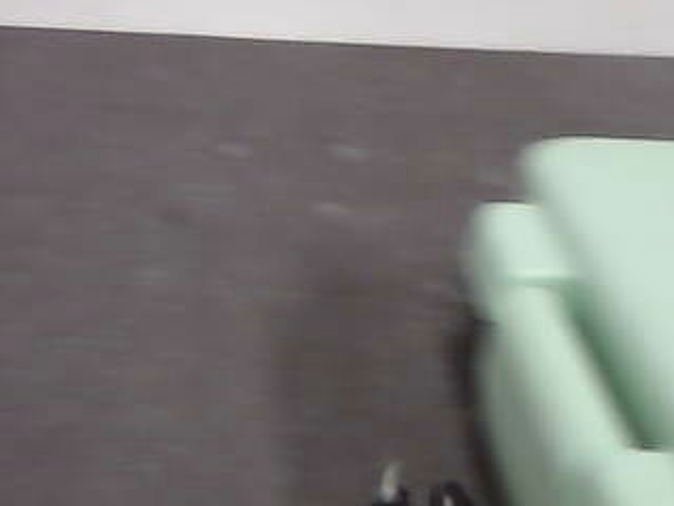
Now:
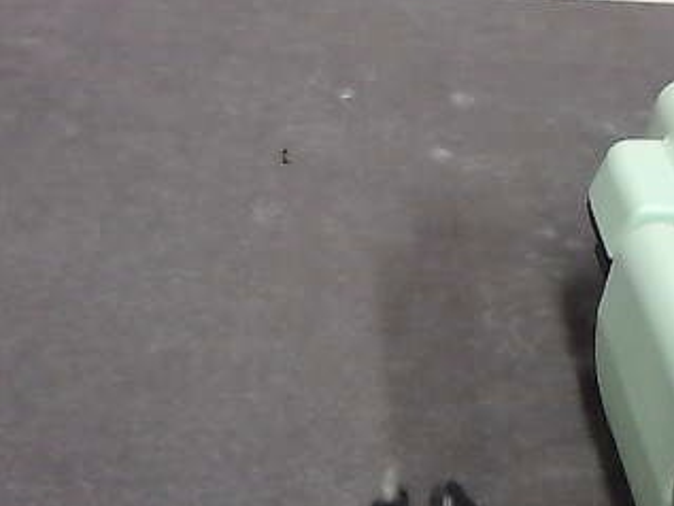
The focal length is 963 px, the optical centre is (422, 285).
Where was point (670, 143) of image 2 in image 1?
[540, 210]
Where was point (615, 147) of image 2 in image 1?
[490, 213]
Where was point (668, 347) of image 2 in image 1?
[545, 411]
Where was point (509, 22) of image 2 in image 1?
[392, 73]
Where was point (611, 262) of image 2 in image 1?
[489, 327]
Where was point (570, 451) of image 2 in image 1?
out of view
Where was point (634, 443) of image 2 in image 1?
[518, 497]
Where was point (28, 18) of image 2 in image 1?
out of view
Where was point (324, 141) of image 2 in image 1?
[213, 199]
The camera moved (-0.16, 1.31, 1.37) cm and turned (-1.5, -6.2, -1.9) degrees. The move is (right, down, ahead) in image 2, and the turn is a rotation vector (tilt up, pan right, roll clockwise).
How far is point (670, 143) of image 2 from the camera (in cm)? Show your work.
Match in image 1: (540, 210)
Lens distortion: small
With the camera's turn undone = (540, 210) rotated by (1.5, 6.2, 1.9) degrees = (651, 189)
Shift in y = 189 - 143 = 46 px
Pixels from centre = 189 - 285 = -96 px
Depth = (focal length · move down - pixels from centre · move ahead) / shift = (963 · 1.31 - (-96) · 1.37) / 46 = (1261.53 - (-131.52)) / 46 = 1393.05 / 46 = 30.3 cm
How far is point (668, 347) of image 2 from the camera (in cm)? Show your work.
Match in image 1: (545, 411)
Lens distortion: small
With the camera's turn undone = (545, 411) rotated by (1.5, 6.2, 1.9) degrees = (648, 393)
Shift in y = 393 - 347 = 46 px
Pixels from centre = 393 - 285 = 108 px
Depth = (focal length · move down - pixels from centre · move ahead) / shift = (963 · 1.31 - 108 · 1.37) / 46 = (1261.53 - 147.96) / 46 = 1113.57 / 46 = 24.2 cm
